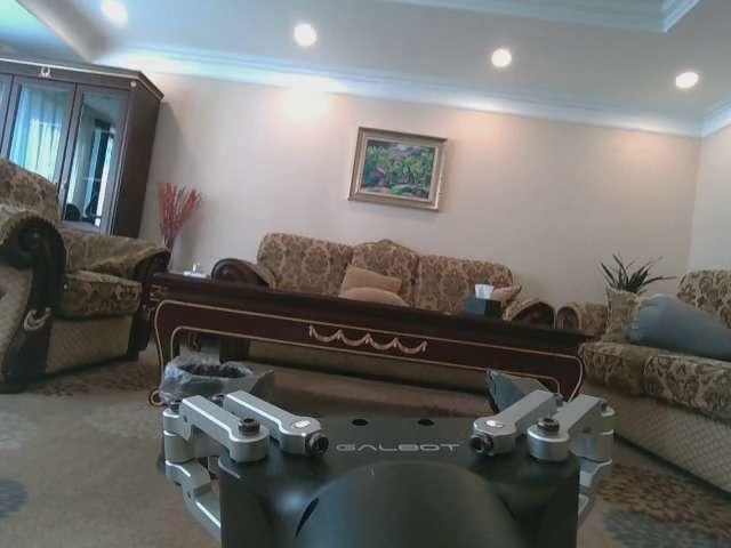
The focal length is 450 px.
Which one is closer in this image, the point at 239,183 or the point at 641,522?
the point at 641,522

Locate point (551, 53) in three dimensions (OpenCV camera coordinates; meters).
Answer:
(1.443, -1.688, 3.346)

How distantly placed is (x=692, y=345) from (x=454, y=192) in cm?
224.7

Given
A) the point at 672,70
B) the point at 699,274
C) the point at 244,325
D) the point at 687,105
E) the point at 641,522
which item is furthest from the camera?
the point at 687,105

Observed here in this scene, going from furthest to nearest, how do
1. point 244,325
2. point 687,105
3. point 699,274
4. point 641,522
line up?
point 687,105 > point 699,274 > point 244,325 > point 641,522

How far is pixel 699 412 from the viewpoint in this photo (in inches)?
63.67

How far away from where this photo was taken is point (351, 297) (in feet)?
9.534

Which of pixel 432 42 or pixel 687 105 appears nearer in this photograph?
pixel 432 42

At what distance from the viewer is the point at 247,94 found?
4017 mm

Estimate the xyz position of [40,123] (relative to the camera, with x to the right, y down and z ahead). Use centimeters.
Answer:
(-263.1, -126.0, 365.4)

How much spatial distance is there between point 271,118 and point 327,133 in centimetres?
52.3

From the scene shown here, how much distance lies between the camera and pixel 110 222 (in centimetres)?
354.8

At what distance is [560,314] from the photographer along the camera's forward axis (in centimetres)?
280.4

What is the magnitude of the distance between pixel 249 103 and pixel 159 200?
3.881 feet

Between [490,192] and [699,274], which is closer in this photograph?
[699,274]

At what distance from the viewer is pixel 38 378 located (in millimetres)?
1850

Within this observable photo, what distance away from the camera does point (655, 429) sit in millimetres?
1838

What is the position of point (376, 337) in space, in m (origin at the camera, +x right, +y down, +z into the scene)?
(0.064, 0.235, 1.729)

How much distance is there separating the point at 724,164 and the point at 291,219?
3603 mm

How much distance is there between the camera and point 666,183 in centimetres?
388.4

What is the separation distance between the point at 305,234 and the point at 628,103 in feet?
10.040

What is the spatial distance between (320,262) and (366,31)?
180.9 centimetres

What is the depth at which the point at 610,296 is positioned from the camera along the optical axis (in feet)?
8.287
